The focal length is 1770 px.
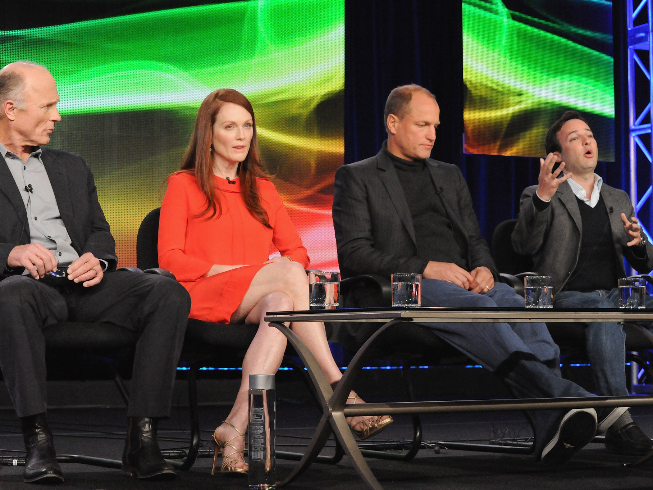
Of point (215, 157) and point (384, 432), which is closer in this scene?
point (215, 157)

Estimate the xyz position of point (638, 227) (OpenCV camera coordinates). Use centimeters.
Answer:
(122, -7, 692)

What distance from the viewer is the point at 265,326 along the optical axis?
5109 millimetres

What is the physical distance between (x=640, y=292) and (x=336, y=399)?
159 cm

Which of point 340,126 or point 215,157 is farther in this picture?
point 340,126

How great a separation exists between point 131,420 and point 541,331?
4.97ft

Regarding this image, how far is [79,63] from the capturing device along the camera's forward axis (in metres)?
9.42

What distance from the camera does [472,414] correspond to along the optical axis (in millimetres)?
9972

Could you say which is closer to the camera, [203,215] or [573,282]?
[203,215]

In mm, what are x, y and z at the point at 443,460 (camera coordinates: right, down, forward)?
(389, 714, 5869)

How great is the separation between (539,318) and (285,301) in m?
1.03

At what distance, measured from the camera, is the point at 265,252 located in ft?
20.0

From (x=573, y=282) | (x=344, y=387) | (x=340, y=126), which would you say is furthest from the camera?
(x=340, y=126)

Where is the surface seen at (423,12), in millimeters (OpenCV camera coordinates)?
(639, -1524, 11620)

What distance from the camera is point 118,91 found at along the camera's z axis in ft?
31.5

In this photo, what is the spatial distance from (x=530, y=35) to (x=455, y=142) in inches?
34.5

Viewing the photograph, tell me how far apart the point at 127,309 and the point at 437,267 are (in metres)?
1.55

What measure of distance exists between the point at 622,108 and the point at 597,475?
7725 mm

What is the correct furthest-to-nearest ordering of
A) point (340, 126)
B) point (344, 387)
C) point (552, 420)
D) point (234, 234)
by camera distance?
point (340, 126)
point (234, 234)
point (552, 420)
point (344, 387)

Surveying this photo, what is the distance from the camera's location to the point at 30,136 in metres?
5.48

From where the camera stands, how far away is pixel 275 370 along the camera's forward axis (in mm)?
5136

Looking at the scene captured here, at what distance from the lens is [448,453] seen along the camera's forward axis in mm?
6295

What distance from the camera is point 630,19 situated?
436 inches
